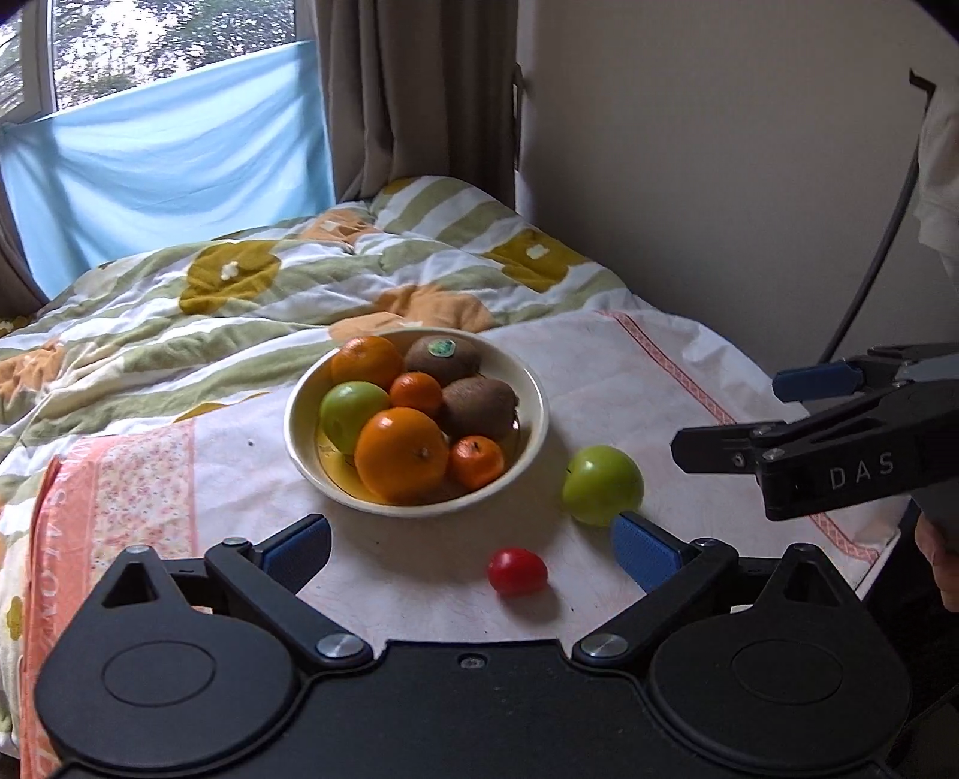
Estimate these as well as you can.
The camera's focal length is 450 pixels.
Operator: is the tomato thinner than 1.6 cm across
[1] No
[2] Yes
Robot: [1]
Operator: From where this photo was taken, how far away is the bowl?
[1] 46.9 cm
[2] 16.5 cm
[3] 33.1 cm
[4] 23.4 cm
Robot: [3]
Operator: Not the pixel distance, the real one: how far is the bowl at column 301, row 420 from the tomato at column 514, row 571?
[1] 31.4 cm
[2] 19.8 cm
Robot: [2]
